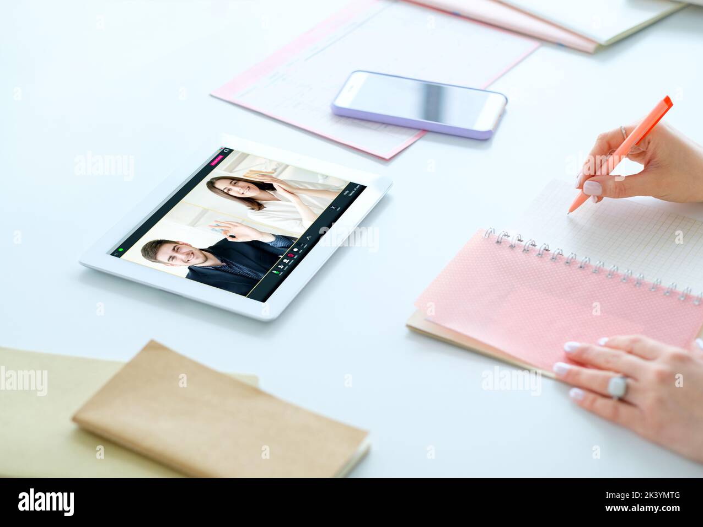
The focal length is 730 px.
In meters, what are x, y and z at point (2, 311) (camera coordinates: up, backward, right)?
(-0.05, -0.82, -0.39)

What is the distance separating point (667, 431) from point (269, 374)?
0.38m

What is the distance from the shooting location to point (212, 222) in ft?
2.93

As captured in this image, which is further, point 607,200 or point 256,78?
point 256,78

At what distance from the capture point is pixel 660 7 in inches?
54.9

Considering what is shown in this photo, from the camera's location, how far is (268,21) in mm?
1401

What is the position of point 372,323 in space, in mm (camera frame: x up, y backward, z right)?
(-65, -795, 23)

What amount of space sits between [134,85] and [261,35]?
26 centimetres

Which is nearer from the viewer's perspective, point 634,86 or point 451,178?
point 451,178

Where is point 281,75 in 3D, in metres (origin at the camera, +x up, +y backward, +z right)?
(0.32, -1.24, -0.12)

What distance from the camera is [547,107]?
1.16m

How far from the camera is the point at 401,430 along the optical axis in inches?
26.8

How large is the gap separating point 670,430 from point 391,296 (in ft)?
1.04

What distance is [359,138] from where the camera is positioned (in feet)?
3.59

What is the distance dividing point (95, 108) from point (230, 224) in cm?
45

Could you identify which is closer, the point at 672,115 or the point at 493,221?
the point at 493,221

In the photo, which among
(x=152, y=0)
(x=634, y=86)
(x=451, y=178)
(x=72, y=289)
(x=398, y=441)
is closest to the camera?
(x=398, y=441)

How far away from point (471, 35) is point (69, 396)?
3.20 ft

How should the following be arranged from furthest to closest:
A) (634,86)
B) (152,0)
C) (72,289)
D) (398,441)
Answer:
(152,0), (634,86), (72,289), (398,441)

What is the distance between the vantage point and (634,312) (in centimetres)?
78

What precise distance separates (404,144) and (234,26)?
0.51 m

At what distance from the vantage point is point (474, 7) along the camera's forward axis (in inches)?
54.4

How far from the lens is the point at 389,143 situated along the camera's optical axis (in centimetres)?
108
